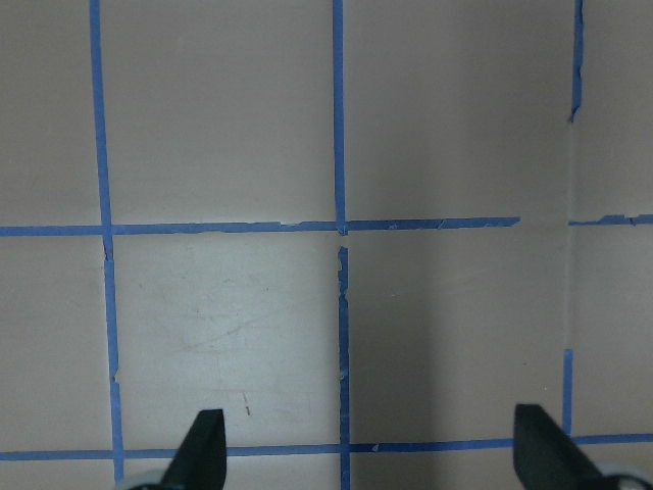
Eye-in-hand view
Quick one: depth of the spot at pixel [286, 115]? Depth: 48.1 cm.
Estimate the distance between the camera and the spot at pixel [632, 238]. The depth is 49.9 cm.
Estimate the camera's range to the spot at pixel [248, 41]. 47.5 cm or so.
How far is the spot at pixel [267, 405] from me, looking through this camera? Looks like 50.4 cm.
Could you work out the distance between the spot at pixel [632, 238] and the spot at pixel [248, 41]? ~44.8 cm
Depth to the spot at pixel [69, 273], please. The spot at pixel [69, 273] sits about 48.8 cm away.
From this vantage point, how far off is the spot at pixel [51, 134]? Close to 47.7 cm.
Tell me the distance from the viewpoint to the spot at pixel [268, 452]. It's 50.8 cm away.
